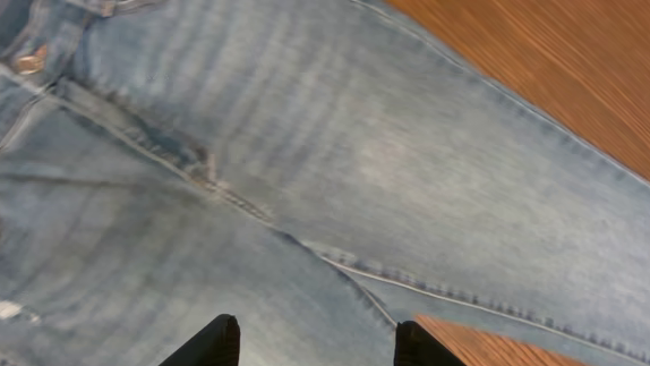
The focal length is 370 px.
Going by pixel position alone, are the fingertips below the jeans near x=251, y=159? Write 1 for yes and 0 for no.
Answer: 1.
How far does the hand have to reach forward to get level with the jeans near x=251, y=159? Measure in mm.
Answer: Around 227 mm forward.
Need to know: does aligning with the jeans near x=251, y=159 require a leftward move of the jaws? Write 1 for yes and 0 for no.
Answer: 1
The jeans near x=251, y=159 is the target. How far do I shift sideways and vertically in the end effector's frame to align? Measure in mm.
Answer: You'd move 57 mm left and 31 mm down.
